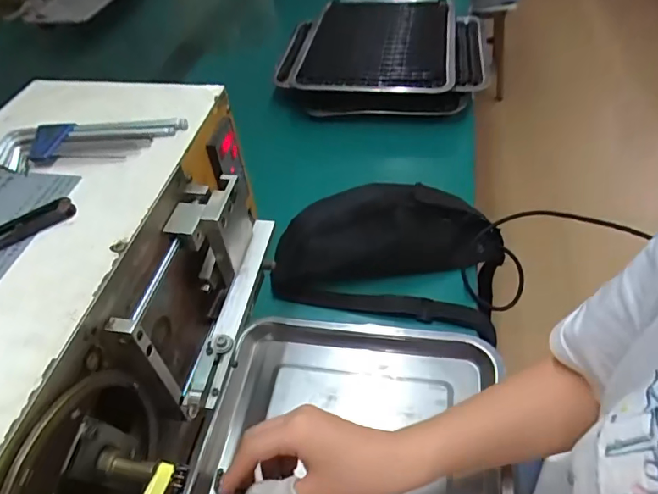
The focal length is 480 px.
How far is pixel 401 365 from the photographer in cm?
51.9

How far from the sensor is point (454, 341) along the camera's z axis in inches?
20.50

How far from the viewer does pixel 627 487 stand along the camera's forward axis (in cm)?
24.8

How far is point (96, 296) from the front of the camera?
30.7cm

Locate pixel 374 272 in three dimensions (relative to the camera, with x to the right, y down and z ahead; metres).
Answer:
(0.058, 0.032, 0.605)

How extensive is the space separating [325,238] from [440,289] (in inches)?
6.11

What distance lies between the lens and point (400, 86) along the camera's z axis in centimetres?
79.0

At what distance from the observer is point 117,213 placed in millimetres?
359

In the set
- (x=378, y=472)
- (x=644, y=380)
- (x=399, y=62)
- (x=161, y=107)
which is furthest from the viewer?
(x=399, y=62)

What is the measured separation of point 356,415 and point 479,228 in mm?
273

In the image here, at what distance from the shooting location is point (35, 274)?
320 mm

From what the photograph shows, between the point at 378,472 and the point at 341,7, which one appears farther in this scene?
the point at 341,7

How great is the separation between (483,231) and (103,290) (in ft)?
1.450

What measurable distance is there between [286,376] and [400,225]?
0.750ft

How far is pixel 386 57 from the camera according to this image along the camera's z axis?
1014 mm

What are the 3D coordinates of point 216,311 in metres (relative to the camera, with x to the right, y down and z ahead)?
(-0.109, 0.062, 0.466)

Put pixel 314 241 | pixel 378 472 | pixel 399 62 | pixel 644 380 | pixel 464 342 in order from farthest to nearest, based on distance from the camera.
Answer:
pixel 399 62, pixel 314 241, pixel 464 342, pixel 378 472, pixel 644 380

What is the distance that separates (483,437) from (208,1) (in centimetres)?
106.4

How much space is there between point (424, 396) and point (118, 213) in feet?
1.115

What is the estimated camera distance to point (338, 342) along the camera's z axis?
21.38 inches

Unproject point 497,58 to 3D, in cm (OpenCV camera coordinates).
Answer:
(77.4, -86.6, 223.0)

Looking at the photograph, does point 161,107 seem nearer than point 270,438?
No

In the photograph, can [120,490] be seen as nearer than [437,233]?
Yes
